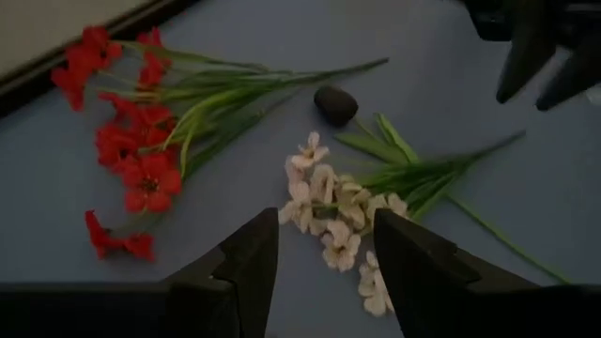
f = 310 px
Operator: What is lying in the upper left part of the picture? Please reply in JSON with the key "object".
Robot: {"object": "red flowers with green stems"}
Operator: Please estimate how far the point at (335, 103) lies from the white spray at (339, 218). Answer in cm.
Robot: 12.3
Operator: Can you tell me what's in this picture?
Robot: Sprays of red and pale flowers with green stems lie on a grey-blue surface near a small dark rounded object, with dark gripper fingers reaching in from the bottom edge.
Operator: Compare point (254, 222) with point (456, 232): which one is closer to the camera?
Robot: point (254, 222)
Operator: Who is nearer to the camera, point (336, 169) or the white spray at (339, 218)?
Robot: white spray at (339, 218)
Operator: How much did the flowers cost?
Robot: The photo doesn't show what they cost.
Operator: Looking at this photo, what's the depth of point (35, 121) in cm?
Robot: 26.1
